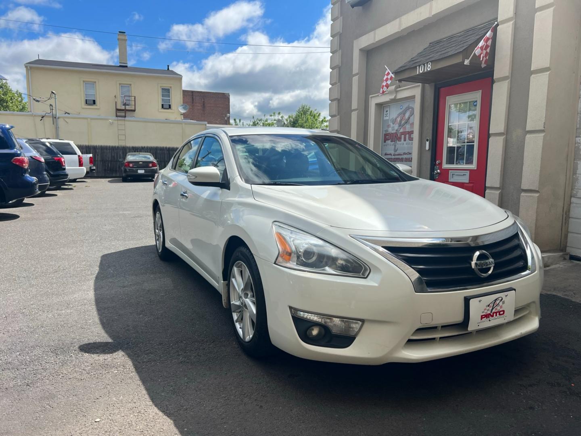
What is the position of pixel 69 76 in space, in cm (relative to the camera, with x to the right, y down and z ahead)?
(-1587, -1019, 3291)

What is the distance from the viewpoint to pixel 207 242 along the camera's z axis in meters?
3.72

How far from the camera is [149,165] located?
21.9 meters

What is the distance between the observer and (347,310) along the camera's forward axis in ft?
7.83

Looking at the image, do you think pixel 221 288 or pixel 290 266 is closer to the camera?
pixel 290 266

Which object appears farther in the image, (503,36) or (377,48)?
(377,48)

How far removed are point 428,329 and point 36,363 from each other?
2.49m

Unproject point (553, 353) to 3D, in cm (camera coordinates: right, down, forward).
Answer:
(181, 93, 315)

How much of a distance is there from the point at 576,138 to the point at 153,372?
5.42 meters

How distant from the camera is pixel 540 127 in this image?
5.38m

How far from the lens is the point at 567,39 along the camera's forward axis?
5.36m

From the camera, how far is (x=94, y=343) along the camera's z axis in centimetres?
332

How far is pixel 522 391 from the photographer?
264 cm

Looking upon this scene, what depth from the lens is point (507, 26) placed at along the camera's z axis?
5844 millimetres

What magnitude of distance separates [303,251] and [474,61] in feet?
15.2

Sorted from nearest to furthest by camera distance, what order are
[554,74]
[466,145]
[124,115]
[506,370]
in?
[506,370], [554,74], [466,145], [124,115]

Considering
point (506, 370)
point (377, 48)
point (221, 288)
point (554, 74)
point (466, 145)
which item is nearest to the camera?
point (506, 370)

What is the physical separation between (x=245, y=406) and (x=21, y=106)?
6578 cm

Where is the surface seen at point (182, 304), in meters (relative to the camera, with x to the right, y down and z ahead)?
(-0.98, 0.78, 4.15)

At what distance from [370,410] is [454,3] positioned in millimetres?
6348

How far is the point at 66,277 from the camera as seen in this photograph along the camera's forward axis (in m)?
5.04

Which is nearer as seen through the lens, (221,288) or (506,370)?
(506,370)

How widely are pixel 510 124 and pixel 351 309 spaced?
4.62m
